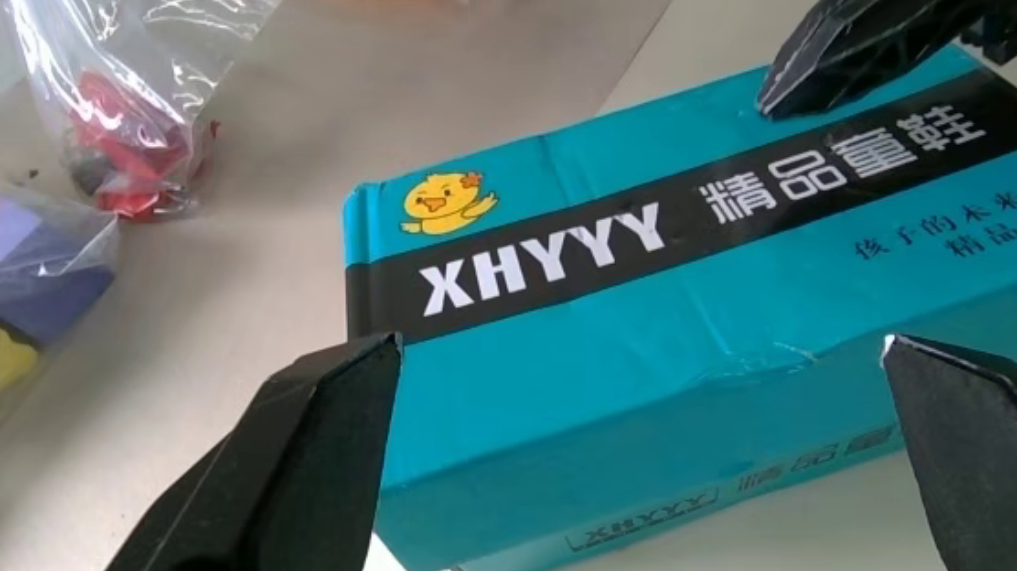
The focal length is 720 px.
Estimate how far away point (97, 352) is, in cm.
35.6
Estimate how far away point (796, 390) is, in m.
0.183
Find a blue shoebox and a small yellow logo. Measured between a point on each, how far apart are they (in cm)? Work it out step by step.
Blue shoebox: pixel (644, 302), depth ≈ 19.3 cm
Small yellow logo: pixel (445, 202), depth ≈ 23.6 cm
Difference across the image ≈ 7.1 cm
Depth difference = 23.6 - 19.3 = 4.3 cm
Total distance = sqrt(difference across the image^2 + depth difference^2) = sqrt(7.1^2 + 4.3^2) = 8.3 cm
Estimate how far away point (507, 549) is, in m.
0.231
